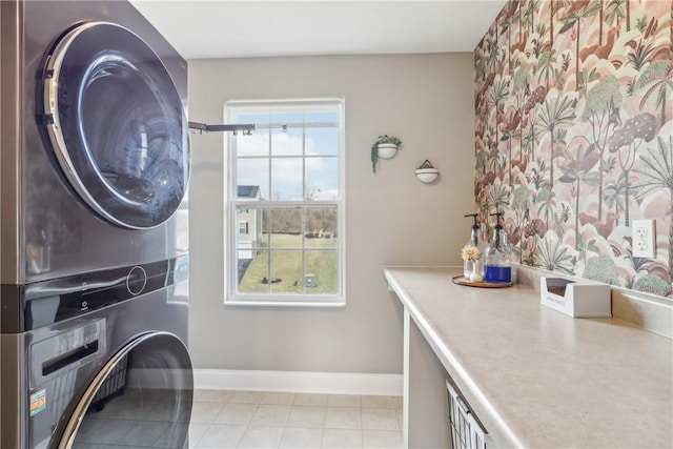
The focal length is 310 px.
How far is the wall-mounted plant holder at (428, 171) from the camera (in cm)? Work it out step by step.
Opposite edges: (419, 165), (435, 181)
Actual size ≈ 16.3 cm
Size in pixels = √((435 − 419)² + (181 − 165)²) = 23 px
Distance = focal length × actual size ÷ size in pixels = 310 × 16.3 ÷ 23 = 219.7 cm
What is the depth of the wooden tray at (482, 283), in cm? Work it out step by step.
Opposite edges: (451, 278), (511, 286)
Actual size ≈ 29.2 cm
Size in pixels = √((511 − 451)² + (286 − 278)²) = 61 px
Distance = focal length × actual size ÷ size in pixels = 310 × 29.2 ÷ 61 = 148.4 cm
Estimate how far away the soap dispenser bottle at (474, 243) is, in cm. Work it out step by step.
Opposite edges: (473, 213), (471, 282)
Actual size ≈ 37.0 cm
Size in pixels = √((473 − 471)² + (282 − 213)²) = 69 px
Distance = focal length × actual size ÷ size in pixels = 310 × 37.0 ÷ 69 = 166.2 cm
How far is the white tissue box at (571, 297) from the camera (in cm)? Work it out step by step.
Opposite edges: (539, 292), (611, 303)
Actual size ≈ 24.0 cm
Size in pixels = √((611 − 539)² + (303 − 292)²) = 73 px
Distance = focal length × actual size ÷ size in pixels = 310 × 24.0 ÷ 73 = 101.9 cm
